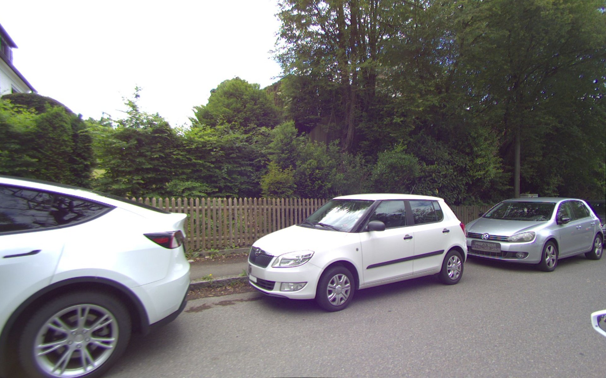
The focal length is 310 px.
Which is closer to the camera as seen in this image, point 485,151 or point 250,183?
point 250,183

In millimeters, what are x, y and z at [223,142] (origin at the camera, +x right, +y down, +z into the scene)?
(-2178, -1251, 8294)

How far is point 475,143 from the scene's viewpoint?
10.5m

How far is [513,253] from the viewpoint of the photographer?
618 cm

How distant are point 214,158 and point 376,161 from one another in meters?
5.16

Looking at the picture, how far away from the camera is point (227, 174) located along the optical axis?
8.16m

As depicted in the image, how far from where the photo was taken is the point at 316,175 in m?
7.71

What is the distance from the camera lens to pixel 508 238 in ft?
20.6

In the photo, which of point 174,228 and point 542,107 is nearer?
point 174,228

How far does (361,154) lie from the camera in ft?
34.6

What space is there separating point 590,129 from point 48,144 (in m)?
20.4

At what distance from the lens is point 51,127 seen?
6.27m

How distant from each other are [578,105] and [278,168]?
47.3 feet

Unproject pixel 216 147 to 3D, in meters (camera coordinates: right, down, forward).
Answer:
(-2.28, -1.10, 8.02)

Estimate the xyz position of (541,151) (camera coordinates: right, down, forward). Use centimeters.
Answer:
(1126, -184, 1482)

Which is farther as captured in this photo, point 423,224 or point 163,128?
point 163,128

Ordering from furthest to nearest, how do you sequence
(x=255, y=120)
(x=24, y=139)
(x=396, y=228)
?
(x=255, y=120), (x=24, y=139), (x=396, y=228)

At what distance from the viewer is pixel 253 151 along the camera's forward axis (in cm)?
873

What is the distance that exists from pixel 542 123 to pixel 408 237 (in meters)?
11.6

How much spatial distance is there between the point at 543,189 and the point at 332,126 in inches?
423

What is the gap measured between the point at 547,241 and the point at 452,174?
17.3 feet

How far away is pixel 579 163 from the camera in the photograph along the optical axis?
17.1 meters

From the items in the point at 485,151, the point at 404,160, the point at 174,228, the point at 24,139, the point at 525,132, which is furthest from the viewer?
the point at 525,132
